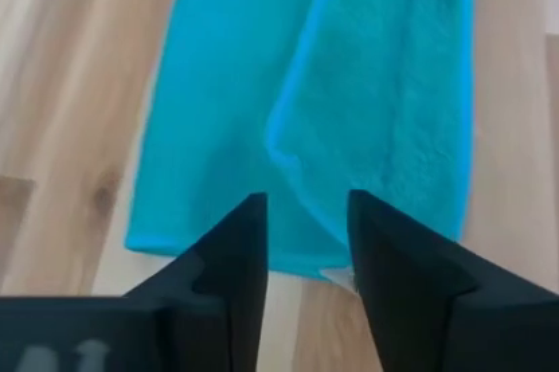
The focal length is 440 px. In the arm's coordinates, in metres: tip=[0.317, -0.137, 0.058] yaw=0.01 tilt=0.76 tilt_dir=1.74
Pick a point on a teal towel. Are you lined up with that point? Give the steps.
Teal towel: pixel (312, 105)
Where the gripper would land if lowered vertically: (316, 249)
Error right in the picture ≈ 0.002 m
Error up in the picture ≈ 0.061 m
Picture right, in the arm's axes = (cos(yaw), sin(yaw)) = (cos(0.01), sin(0.01)) = (1.000, 0.010)
Picture up, in the arm's axes = (-sin(yaw), cos(yaw)) = (-0.010, 1.000)
Move = error right · picture right + error up · picture up = 0.002 · (1.000, 0.010) + 0.061 · (-0.010, 1.000) = (0.001, 0.061) m
New position = tip + move = (0.317, -0.137) + (0.001, 0.061) = (0.318, -0.076) m
Distance to move = √(0.001² + 0.061²) = 0.061 m
Lined up (within 0.02 m)? 0.061 ≥ 0.02, so no
